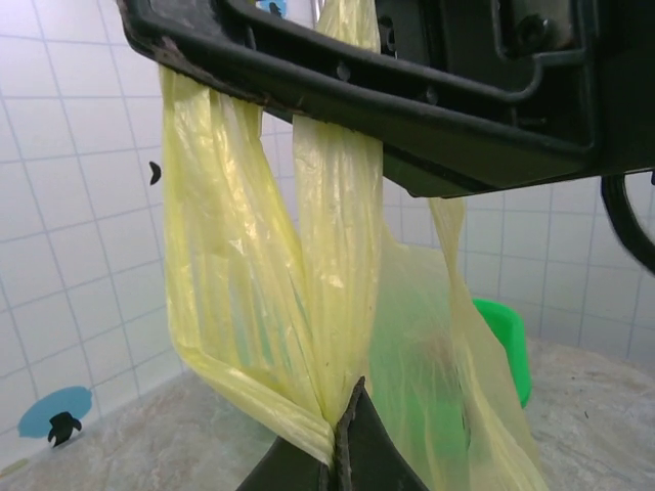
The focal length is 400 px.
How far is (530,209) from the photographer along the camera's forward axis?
27.62 inches

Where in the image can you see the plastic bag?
(337, 240)

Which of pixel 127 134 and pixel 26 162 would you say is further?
pixel 127 134

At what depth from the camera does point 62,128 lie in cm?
52.5

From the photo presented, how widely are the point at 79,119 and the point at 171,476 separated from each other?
18.62 inches

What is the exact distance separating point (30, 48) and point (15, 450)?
1.691ft

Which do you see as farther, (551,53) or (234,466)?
(234,466)

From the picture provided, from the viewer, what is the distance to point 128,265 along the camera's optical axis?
2.005 feet

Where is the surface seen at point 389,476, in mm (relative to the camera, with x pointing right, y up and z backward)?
(8, -30, -53)

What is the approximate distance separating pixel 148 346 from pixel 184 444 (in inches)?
7.79

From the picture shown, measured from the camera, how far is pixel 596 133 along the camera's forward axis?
69mm

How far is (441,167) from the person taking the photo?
8.3 cm

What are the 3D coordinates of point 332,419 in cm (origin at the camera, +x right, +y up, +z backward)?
(0.1, -3.1, -7.2)

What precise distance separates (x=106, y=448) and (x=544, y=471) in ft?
1.73

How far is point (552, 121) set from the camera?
7.2 cm

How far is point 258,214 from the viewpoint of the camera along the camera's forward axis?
0.272 feet

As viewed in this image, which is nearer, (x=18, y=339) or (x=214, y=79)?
(x=214, y=79)

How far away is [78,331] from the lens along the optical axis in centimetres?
56.5
